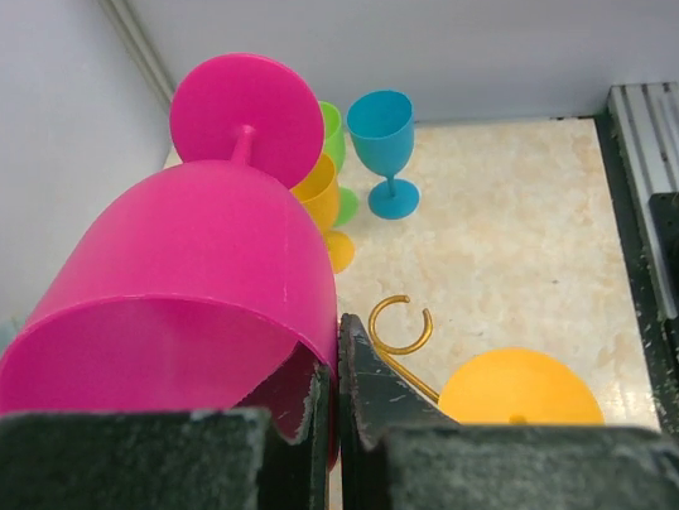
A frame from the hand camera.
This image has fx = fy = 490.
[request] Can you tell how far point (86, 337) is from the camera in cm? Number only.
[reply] 13.9
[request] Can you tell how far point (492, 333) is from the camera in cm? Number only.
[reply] 60.2
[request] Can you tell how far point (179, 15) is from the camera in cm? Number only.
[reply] 74.2
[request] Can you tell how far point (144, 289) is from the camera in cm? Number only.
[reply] 9.2
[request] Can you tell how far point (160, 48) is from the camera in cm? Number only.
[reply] 79.7
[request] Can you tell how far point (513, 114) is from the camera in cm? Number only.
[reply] 80.8
